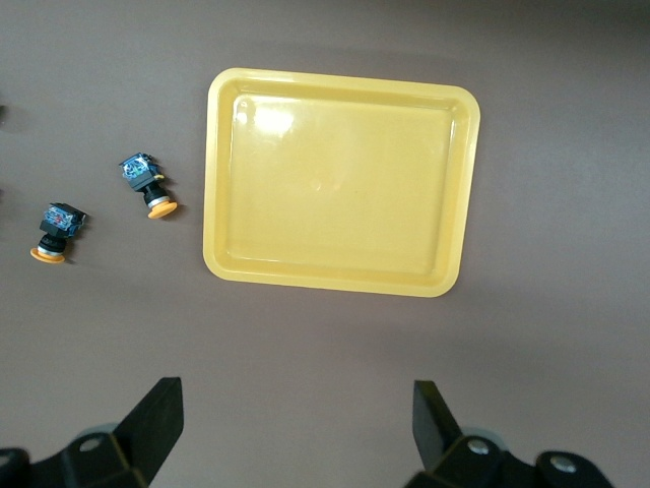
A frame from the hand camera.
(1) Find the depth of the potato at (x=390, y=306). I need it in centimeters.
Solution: I don't see a potato.
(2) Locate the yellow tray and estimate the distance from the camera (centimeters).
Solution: (x=214, y=183), 49.5 cm
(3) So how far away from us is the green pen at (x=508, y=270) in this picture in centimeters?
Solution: This photo doesn't show any green pen.
